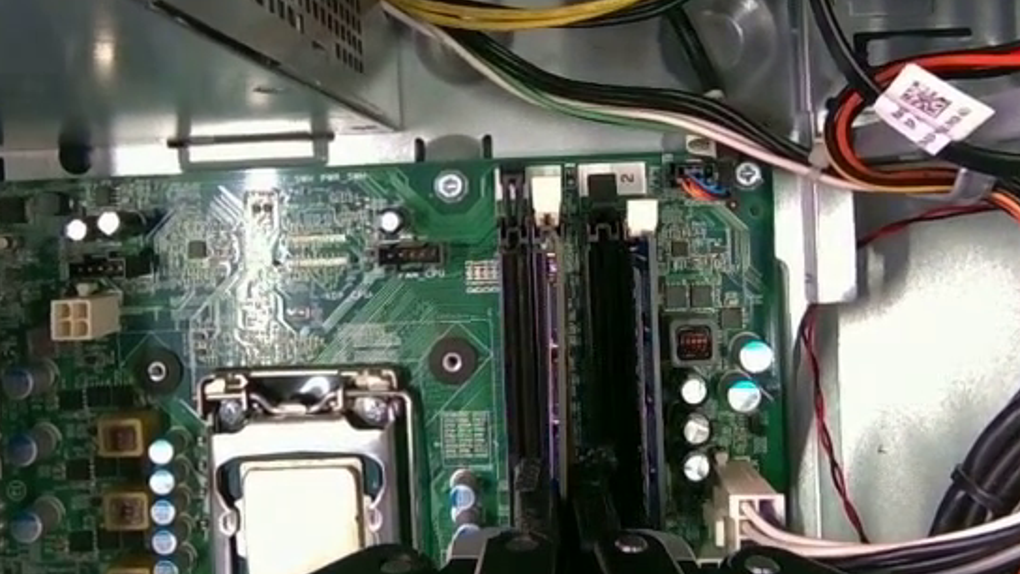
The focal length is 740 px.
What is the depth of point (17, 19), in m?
0.07
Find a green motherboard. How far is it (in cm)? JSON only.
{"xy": [289, 250], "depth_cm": 18.6}
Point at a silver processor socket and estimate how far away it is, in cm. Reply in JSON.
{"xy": [302, 520], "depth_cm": 17.9}
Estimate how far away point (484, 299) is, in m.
0.18
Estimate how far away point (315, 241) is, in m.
0.19
